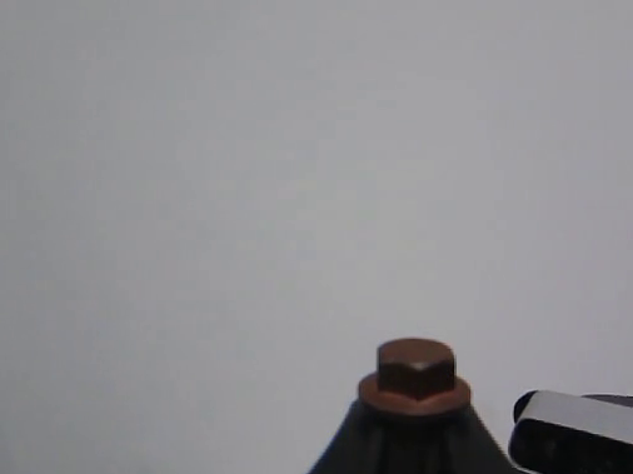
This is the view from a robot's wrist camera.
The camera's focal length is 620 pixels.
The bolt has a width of 1.3 centimeters.
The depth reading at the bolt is 10.2 centimeters.
